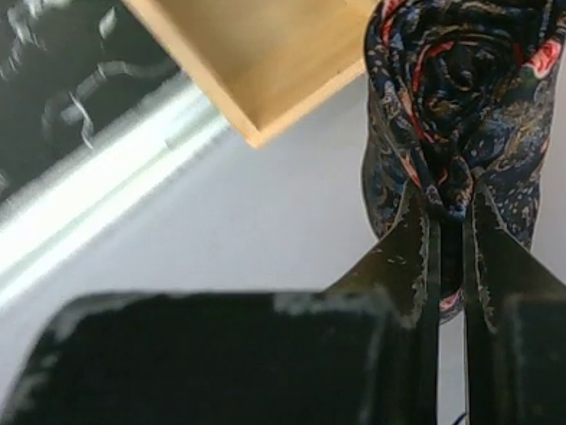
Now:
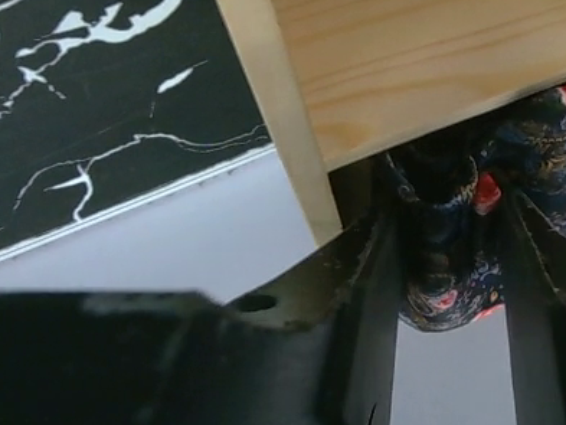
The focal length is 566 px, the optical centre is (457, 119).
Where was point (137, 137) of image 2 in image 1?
[100, 70]
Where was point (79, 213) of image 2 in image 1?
[87, 139]
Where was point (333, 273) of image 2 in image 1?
on the gripper
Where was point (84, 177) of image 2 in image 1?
[79, 107]
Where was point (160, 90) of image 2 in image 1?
[100, 31]
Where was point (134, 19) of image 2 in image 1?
out of view
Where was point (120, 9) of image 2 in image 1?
out of view
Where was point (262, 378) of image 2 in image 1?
on the gripper
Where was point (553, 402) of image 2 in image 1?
on the gripper
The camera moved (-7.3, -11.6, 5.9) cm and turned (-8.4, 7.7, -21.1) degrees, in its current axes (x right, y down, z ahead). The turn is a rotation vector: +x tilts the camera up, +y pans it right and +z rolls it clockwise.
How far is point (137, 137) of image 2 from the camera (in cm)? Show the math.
Match in image 1: (100, 70)
Lens distortion: small
Without the rotation = (100, 70) rotated by (8.4, -7.7, 21.1) degrees = (31, -184)
Disparity in y = -184 − 137 = -321 px
Pixels from centre = -184 − 119 = -303 px
Depth = (focal length × move down − pixels from centre × move ahead) ÷ disparity = (566 × (-11.6) − (-303) × 5.9) ÷ (-321) = (-6565.6 − (-1787.7)) ÷ (-321) = -4777.9 ÷ (-321) = 14.9 cm
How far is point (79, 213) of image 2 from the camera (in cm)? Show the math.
Match in image 1: (87, 139)
Lens distortion: too large to triangulate
Depth ≈ 15.7 cm
